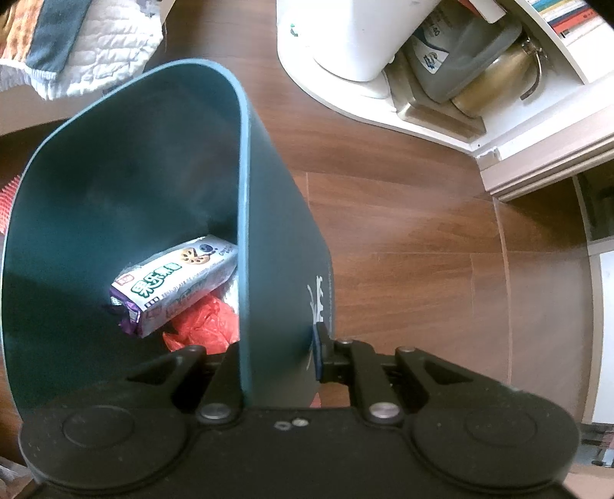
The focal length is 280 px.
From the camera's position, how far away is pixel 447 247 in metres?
0.542

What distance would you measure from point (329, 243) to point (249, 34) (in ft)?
1.675

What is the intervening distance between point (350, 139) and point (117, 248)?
17.57 inches

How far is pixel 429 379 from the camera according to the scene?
0.227ft

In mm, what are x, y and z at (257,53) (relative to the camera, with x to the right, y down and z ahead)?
(-94, -445, 479)

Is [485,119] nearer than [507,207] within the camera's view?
Yes

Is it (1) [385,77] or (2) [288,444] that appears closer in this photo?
(2) [288,444]

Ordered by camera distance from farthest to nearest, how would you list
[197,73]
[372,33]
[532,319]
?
[532,319] > [372,33] > [197,73]

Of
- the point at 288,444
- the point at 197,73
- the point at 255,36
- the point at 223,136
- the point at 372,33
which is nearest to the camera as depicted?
the point at 288,444

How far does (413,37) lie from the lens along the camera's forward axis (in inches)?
17.53

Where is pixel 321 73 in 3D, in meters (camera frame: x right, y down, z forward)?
(0.042, -0.395, 0.499)

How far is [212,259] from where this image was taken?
12.11 inches

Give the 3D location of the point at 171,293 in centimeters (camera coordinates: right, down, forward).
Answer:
(-12.5, 2.9, 25.3)

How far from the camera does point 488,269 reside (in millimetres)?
579

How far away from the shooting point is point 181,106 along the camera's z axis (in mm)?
119

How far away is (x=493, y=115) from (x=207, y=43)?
2.264 feet

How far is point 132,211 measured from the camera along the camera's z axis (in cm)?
21.6

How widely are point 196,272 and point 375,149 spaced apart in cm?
42.3

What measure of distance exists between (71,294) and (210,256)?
0.530ft

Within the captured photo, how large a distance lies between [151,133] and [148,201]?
9.3cm

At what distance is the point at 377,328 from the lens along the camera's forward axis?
462 mm

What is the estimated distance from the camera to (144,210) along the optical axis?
0.223m

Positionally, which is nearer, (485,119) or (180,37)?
(180,37)
